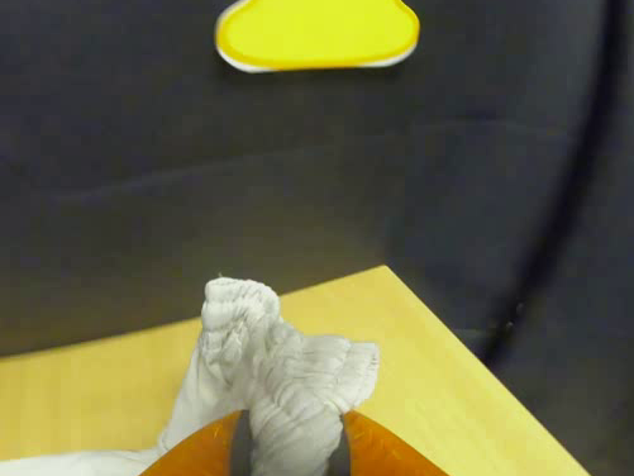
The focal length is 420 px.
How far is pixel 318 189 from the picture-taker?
367mm

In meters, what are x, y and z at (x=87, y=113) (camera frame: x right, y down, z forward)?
(-0.151, -0.095, 0.226)

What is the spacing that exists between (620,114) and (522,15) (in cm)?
19.9

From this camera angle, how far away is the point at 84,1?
172 mm

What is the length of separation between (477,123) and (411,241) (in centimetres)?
17.9

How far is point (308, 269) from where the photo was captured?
1.463ft

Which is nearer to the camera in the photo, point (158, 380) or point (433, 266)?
point (158, 380)

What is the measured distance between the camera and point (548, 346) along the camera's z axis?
54.4 cm

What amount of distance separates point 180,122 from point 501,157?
0.355 metres

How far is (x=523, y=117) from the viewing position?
0.404 meters

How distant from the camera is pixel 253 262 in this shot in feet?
1.317

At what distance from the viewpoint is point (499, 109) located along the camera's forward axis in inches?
15.31

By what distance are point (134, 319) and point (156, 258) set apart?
0.098 m

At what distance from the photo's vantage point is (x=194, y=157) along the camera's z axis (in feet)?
0.952

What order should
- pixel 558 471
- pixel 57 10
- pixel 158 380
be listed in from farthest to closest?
pixel 158 380 > pixel 558 471 > pixel 57 10

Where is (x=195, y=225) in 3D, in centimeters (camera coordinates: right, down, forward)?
(-10.4, -1.2, 33.7)

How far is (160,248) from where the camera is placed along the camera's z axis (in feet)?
1.111

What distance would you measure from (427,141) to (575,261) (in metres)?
0.305

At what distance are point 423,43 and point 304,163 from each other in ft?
0.521

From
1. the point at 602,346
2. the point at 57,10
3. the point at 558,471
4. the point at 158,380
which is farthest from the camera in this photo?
the point at 602,346

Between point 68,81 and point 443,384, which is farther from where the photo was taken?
point 443,384

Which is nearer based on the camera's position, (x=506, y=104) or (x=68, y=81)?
(x=68, y=81)

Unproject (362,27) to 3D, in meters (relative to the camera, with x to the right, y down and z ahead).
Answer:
(0.037, -0.178, 0.264)
